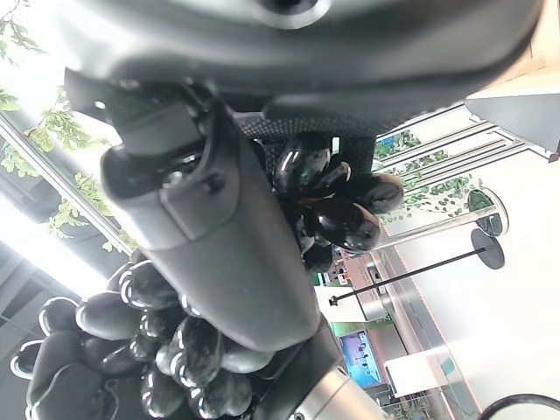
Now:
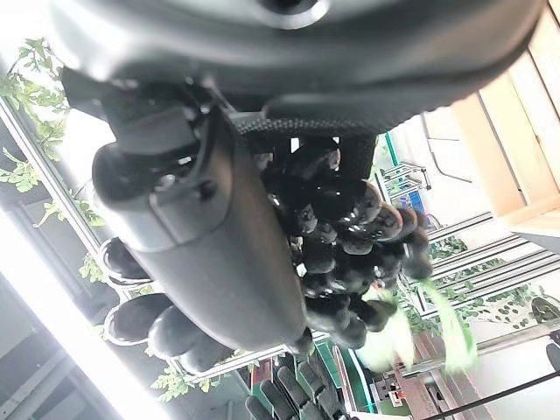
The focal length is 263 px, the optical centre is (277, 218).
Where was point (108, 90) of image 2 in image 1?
on the gripper
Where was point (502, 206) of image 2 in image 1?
hidden
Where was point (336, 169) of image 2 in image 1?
moved
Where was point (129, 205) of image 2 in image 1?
moved
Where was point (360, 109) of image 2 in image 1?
on the gripper
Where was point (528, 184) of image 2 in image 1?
hidden
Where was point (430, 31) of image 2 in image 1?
on the gripper
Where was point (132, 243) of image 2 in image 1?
on the gripper
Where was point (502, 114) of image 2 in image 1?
out of view
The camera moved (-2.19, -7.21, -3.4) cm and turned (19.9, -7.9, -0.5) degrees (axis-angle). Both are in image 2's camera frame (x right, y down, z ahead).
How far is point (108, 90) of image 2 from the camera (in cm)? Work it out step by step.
Match in image 1: it moves with the camera, so can't triangulate
Depth ≈ 5.7 cm
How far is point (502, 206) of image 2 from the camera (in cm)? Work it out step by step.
Match in image 1: hidden, so can't triangulate
Depth ≈ 50.1 cm
